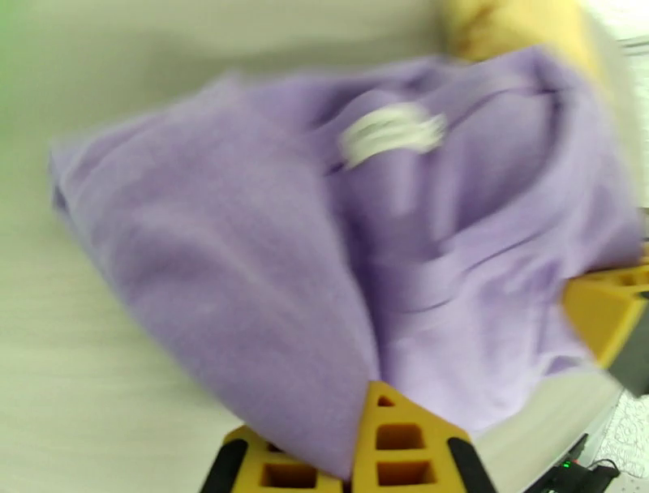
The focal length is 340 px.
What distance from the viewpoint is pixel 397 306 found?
0.115 meters

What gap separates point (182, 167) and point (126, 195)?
0.021 metres

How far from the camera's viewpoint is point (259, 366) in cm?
6.6

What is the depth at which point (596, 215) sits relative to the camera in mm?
110

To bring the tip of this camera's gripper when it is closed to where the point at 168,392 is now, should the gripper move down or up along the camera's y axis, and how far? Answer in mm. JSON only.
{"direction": "down", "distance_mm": 28}

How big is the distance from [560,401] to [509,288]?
1.191 ft

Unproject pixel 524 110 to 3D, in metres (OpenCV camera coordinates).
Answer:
(0.077, -0.053, 0.114)

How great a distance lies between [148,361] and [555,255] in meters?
0.188

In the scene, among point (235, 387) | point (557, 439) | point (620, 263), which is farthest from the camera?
point (557, 439)

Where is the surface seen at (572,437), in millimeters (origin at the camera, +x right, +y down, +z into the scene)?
(414, 342, 391)

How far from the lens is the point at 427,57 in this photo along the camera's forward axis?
7.46 inches

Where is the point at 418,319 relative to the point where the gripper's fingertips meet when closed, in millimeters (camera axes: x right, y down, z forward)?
(26, -21, 23)

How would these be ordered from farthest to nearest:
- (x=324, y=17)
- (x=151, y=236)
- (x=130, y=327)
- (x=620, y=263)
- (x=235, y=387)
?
(x=324, y=17), (x=130, y=327), (x=620, y=263), (x=151, y=236), (x=235, y=387)

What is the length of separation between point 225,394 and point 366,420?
0.032 m

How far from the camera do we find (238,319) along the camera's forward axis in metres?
0.071

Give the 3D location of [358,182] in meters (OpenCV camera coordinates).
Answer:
(0.009, -0.021, 0.124)

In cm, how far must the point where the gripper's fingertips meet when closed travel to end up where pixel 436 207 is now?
7.4

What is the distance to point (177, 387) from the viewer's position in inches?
5.70

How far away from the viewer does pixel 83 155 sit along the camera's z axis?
0.104m

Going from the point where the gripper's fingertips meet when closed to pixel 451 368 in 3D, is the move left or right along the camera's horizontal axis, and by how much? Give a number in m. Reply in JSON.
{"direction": "right", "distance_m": 0.043}

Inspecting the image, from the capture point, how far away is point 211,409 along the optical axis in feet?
0.501

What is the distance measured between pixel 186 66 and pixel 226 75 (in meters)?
0.021

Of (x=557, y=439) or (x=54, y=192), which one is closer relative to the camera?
(x=54, y=192)

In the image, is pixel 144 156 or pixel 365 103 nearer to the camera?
pixel 144 156

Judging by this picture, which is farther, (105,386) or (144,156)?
(105,386)

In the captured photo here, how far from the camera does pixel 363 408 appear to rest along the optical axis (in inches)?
2.88

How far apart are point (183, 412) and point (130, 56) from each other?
18.1 cm
